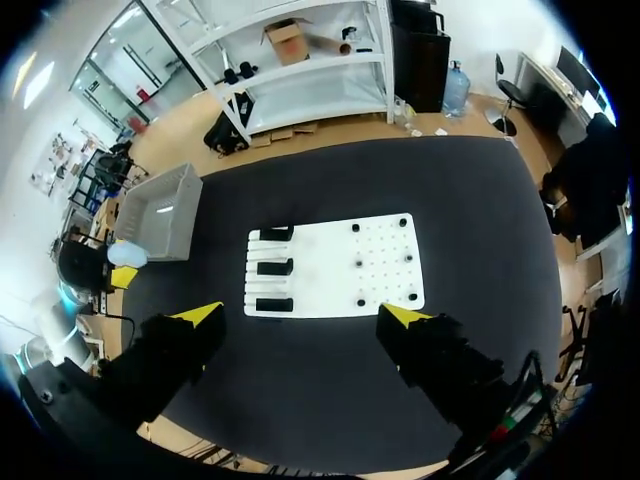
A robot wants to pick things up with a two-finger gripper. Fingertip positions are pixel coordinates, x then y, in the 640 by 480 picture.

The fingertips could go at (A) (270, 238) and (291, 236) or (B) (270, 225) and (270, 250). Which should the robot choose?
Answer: B

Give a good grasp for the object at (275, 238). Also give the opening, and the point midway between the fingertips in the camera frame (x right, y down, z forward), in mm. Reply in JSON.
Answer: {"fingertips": [[280, 247], [281, 226]], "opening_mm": 39, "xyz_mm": [-47, 7, 368]}

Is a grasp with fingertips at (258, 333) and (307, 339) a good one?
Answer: No

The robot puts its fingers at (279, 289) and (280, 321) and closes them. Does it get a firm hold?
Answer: Yes

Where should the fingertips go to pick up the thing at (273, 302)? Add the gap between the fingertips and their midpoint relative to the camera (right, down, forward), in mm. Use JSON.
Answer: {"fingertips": [[278, 293], [279, 317]], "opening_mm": 40, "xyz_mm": [-47, 119, 331]}

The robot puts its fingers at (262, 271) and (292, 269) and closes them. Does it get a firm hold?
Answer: No

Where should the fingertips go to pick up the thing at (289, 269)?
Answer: [[279, 258], [279, 282]]

